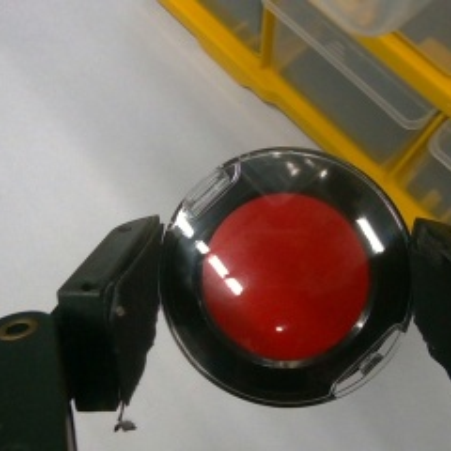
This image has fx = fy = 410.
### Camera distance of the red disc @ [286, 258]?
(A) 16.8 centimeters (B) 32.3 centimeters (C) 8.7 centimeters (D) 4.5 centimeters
C

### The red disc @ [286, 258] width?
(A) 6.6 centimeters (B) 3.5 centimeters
B

